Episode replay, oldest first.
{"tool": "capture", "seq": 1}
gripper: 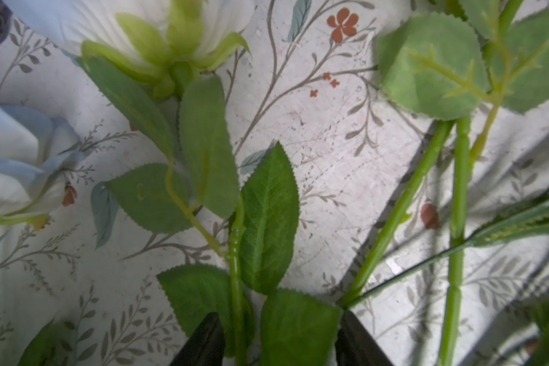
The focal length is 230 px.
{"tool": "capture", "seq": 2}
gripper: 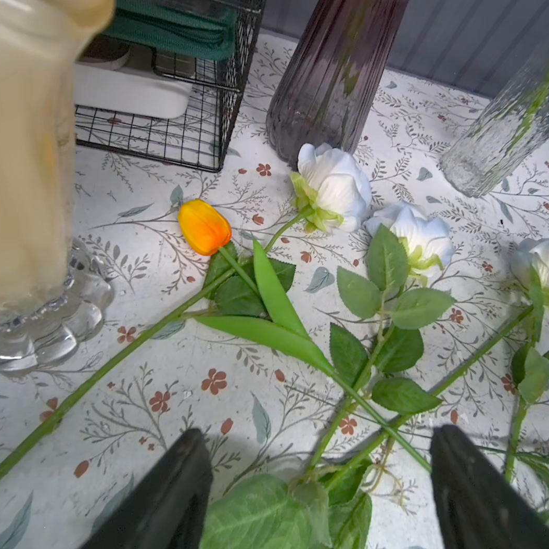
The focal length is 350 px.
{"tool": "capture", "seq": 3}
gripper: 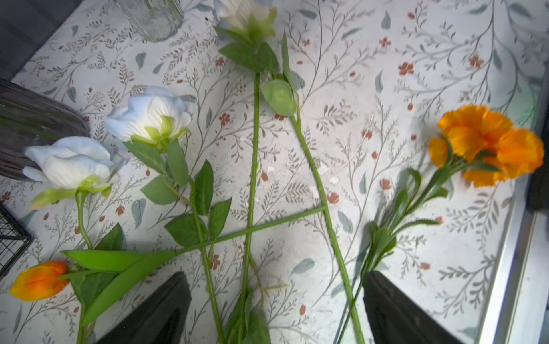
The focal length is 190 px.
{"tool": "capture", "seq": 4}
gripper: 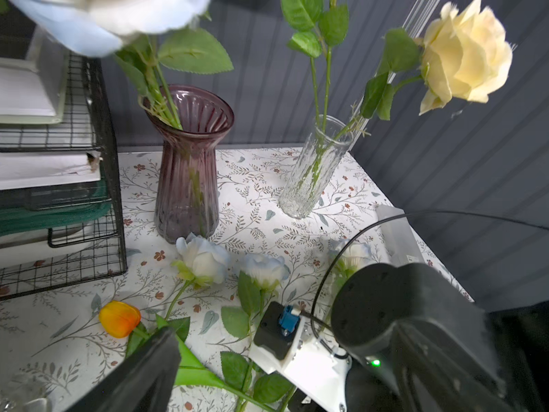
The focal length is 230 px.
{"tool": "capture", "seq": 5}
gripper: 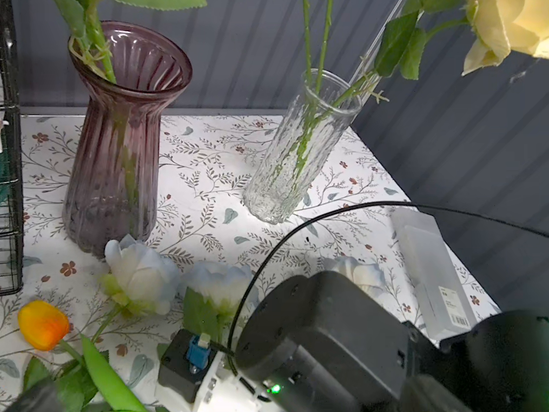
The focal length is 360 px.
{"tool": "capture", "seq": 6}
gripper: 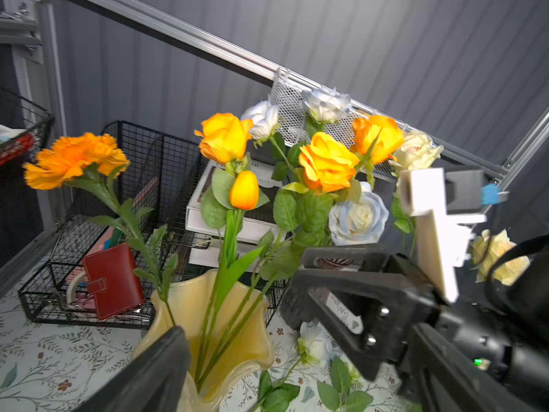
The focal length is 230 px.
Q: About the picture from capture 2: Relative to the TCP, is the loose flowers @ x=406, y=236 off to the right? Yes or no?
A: yes
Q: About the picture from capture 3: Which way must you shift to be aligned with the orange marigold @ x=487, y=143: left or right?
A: I'd say right.
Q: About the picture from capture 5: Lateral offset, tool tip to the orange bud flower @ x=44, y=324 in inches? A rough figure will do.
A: Roughly 6 inches to the left for the orange bud flower @ x=44, y=324.
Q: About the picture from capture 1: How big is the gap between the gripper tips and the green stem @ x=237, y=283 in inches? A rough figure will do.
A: The fingertips are 1 inch from the green stem @ x=237, y=283.
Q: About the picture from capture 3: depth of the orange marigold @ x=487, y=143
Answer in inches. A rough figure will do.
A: Approximately 7 inches.
